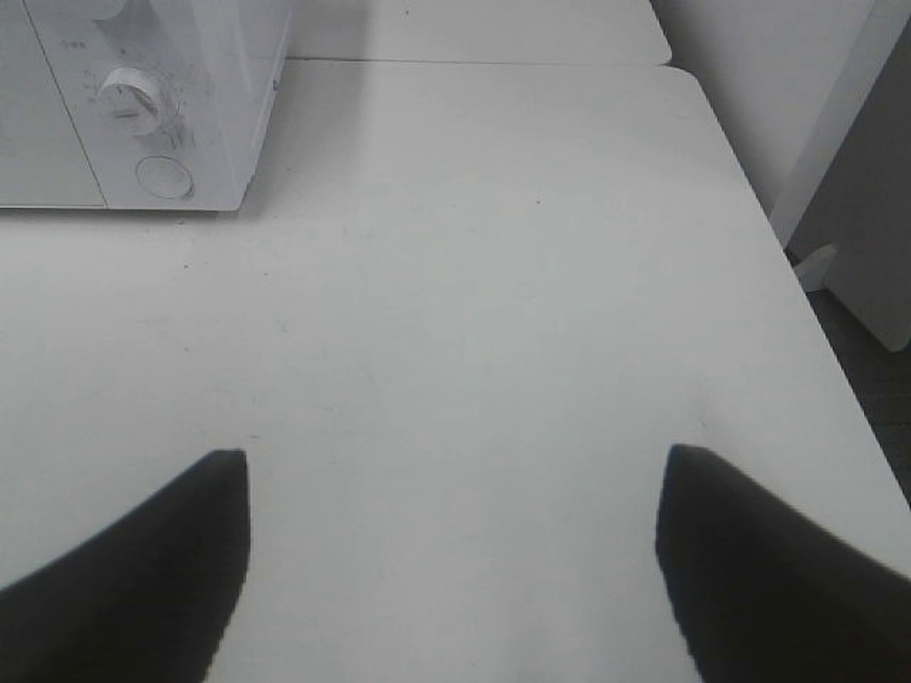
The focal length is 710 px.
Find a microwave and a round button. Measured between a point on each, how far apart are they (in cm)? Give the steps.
Microwave: at (137, 100), depth: about 42.6 cm
Round button: at (162, 177), depth: about 48.8 cm
Gap across the image: about 3.5 cm
Depth gap = 48.8 - 42.6 = 6.2 cm
Straight-line distance = sqrt(gap across the image^2 + depth gap^2) = sqrt(3.5^2 + 6.2^2) = 7.1 cm
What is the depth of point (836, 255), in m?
1.40
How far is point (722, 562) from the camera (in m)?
0.10
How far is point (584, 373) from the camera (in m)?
0.45
